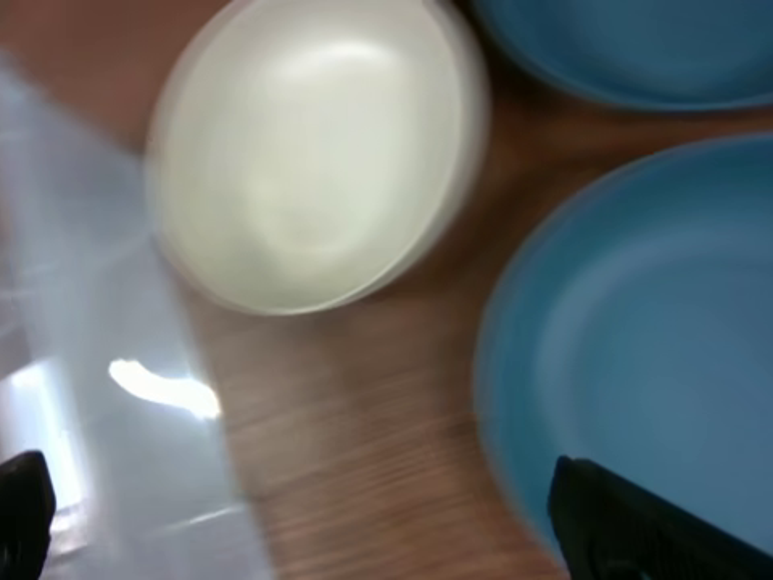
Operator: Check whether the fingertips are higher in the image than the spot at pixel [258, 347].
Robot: No.
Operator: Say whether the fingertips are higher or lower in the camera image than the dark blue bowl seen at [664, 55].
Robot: In the camera image, the fingertips appear lower than the dark blue bowl seen at [664, 55].
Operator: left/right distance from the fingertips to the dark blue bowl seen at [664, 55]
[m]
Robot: I'd say 0.174m right.
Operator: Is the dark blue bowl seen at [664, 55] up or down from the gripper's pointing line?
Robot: The gripper should go up.
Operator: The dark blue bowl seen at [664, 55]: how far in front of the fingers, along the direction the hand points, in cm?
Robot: Estimated 21.4cm.
